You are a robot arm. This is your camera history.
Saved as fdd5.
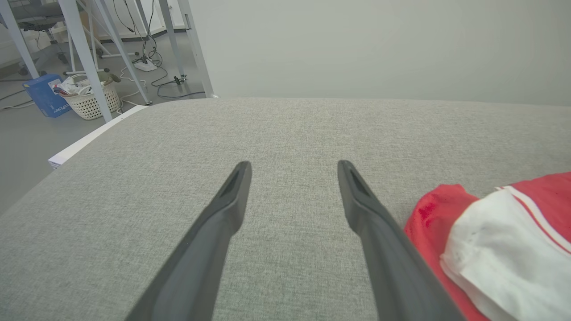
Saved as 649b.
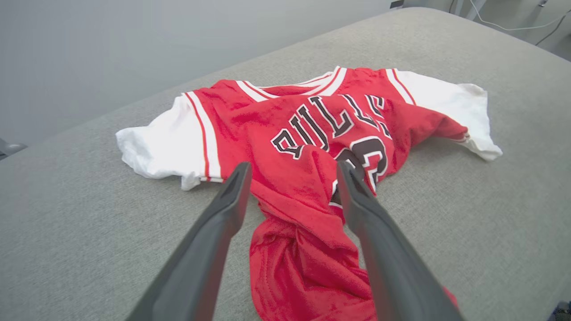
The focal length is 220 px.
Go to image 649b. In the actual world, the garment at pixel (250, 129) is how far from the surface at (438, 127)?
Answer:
0.194 meters
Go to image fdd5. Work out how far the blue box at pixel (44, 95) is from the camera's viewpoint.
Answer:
1.067 meters
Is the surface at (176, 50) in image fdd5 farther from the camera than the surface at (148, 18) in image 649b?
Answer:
yes
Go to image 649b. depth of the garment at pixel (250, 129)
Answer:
0.254 meters
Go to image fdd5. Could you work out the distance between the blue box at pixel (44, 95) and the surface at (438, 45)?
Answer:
1.696 meters
